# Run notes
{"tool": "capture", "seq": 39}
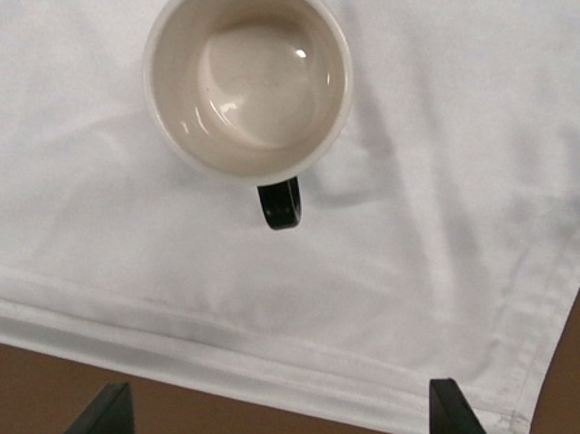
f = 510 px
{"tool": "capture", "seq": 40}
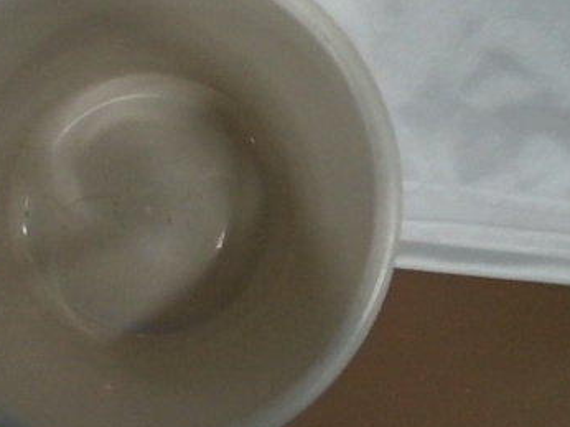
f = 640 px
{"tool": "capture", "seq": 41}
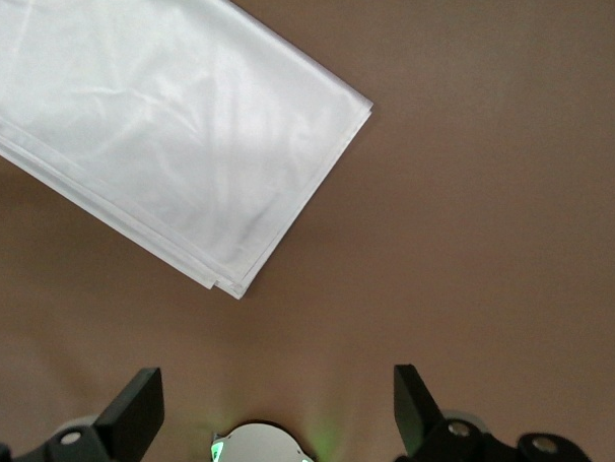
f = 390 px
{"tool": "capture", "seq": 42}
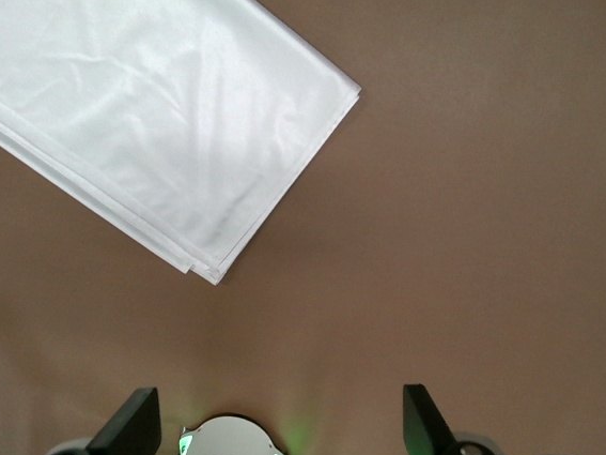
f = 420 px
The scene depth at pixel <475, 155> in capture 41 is 46 centimetres.
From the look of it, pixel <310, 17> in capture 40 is 11 centimetres from the camera.
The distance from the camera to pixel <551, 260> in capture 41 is 50 centimetres.
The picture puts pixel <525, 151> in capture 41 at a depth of 45 centimetres.
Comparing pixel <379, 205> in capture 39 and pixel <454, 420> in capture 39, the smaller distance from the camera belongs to pixel <454, 420> in capture 39.
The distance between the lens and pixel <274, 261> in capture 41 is 53 centimetres.
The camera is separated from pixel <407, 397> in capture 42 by 14 centimetres.
